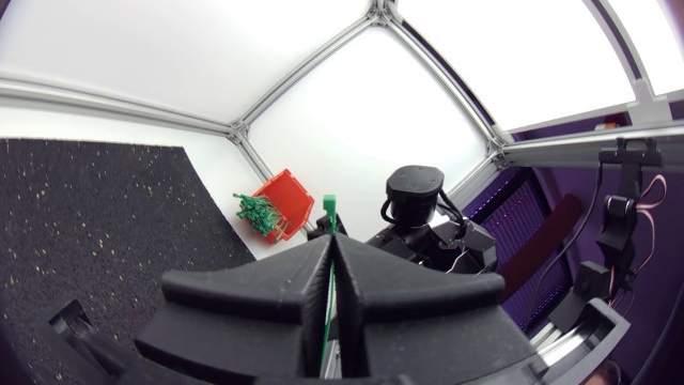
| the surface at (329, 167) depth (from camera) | 0.880 m |
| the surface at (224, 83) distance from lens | 0.652 m |
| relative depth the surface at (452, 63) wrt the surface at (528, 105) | 0.214 m |
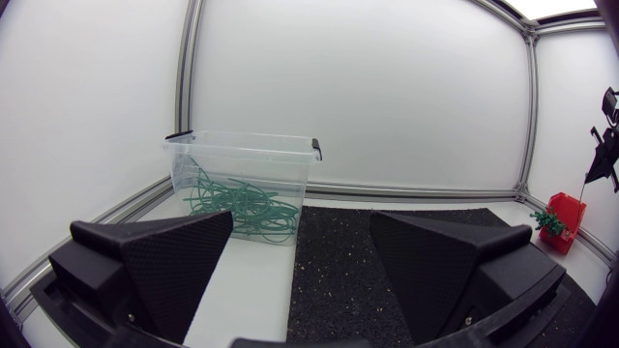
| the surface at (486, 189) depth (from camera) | 0.618 m |
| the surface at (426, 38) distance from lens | 0.527 m |
